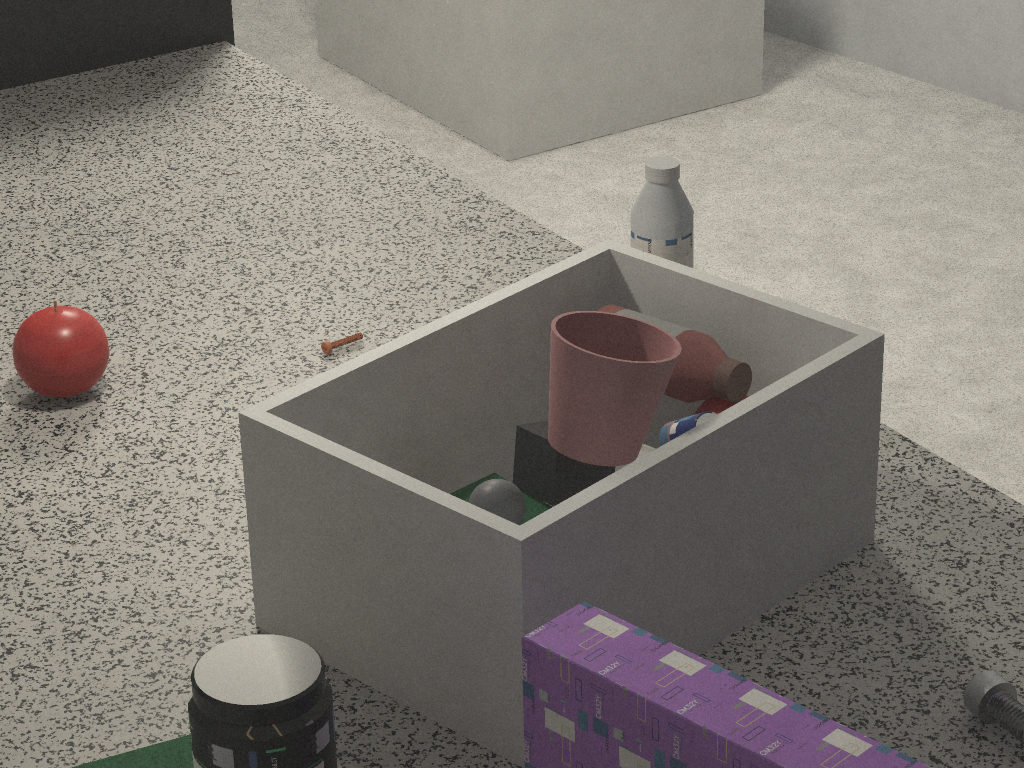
Q1. Which lies at the greater depth: the jar at pixel 261,706 or the cup at pixel 603,388? Use a full sentence.
A1. Between the jar at pixel 261,706 and the cup at pixel 603,388, the more distant from the lens is the cup.

Q2. How far is the cup at pixel 603,388 to the jar at pixel 261,706 (meters)? Use a full sentence.
A2. The actual distance between the cup at pixel 603,388 and the jar at pixel 261,706 is close to 0.36 meters.

Q3. how much farther is the ball at pixel 500,499 compared to the spot at pixel 574,643
Give it in meters. Use a full sentence.
A3. The additional distance from the camera to the ball at pixel 500,499, beyond the spot at pixel 574,643, is 0.28 meters.

